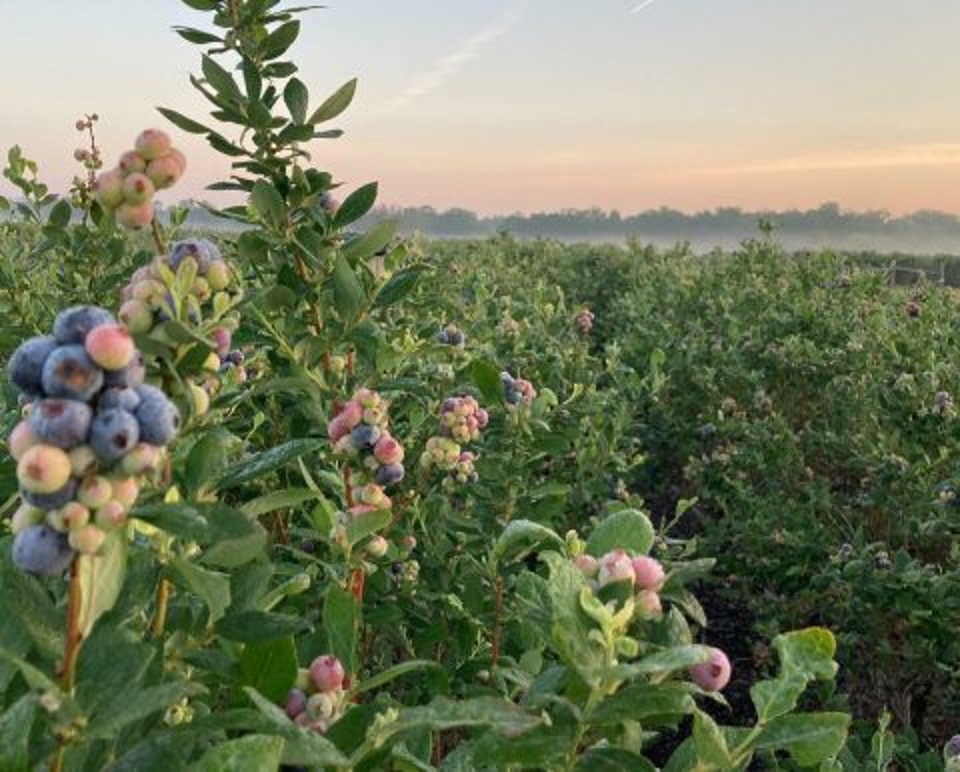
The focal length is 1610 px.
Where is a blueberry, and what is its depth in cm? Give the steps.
Pixel: (71, 375)
Edge pixels: (45, 363), (103, 385)
Size in the image = √((103 − 45)² + (385 − 363)²) = 62 px
True size ≈ 1.7 cm
Depth = focal length × true size ÷ size in the image = 1610 × 1.7 ÷ 62 = 44.1 cm
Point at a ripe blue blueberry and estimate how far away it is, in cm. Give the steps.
Pixel: (61, 423)
Edge pixels: (31, 419), (89, 425)
Size in the image = √((89 − 31)² + (425 − 419)²) = 58 px
True size ≈ 1.6 cm
Depth = focal length × true size ÷ size in the image = 1610 × 1.6 ÷ 58 = 44.4 cm
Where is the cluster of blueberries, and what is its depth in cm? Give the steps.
Pixel: (83, 437)
Edge pixels: (59, 573), (103, 309)
Size in the image = √((103 − 59)² + (573 − 309)²) = 268 px
True size ≈ 7.3 cm
Depth = focal length × true size ÷ size in the image = 1610 × 7.3 ÷ 268 = 43.9 cm
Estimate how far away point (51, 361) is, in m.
0.44
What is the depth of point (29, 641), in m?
0.50
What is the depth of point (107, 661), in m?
0.48
